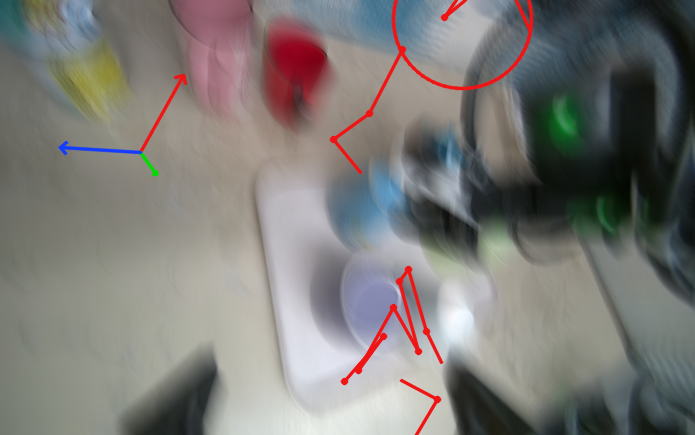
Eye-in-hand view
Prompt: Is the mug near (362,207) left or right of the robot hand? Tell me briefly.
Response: Right, as far as I can tell.

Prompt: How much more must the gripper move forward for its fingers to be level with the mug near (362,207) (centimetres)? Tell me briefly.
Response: 20.4cm forward.

